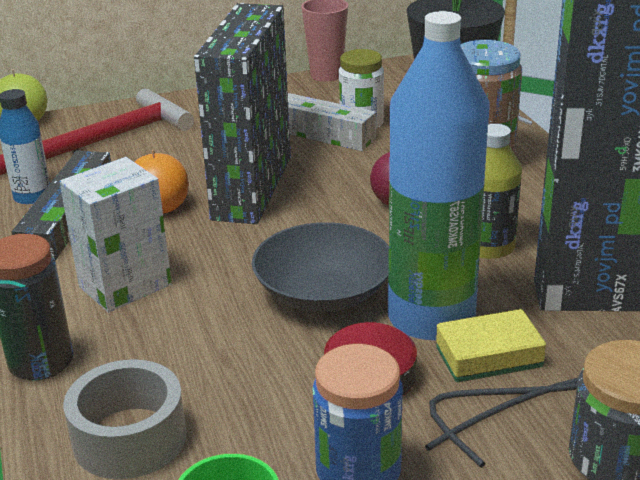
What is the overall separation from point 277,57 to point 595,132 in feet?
1.423

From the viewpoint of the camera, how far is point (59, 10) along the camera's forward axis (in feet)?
4.849

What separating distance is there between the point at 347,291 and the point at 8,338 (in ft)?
1.120

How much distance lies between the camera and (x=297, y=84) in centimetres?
153.1

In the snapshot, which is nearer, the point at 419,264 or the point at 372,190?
the point at 419,264

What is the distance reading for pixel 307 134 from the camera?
137.1cm

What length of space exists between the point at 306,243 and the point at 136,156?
349 mm

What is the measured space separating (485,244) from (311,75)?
1.789 ft

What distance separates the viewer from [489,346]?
93.8cm

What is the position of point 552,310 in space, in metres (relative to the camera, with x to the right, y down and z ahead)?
(0.235, 0.071, 1.029)

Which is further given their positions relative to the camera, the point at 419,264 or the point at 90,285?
the point at 90,285

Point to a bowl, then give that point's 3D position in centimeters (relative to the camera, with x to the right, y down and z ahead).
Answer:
(322,266), at (0.3, 2.9, 110.0)

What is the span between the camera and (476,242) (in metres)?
0.958

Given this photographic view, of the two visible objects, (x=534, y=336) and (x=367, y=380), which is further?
(x=534, y=336)

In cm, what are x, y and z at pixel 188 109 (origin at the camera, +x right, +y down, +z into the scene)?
(-18.9, -18.7, 146.6)

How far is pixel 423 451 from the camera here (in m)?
0.866

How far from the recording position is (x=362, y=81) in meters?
1.341

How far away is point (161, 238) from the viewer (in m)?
1.053
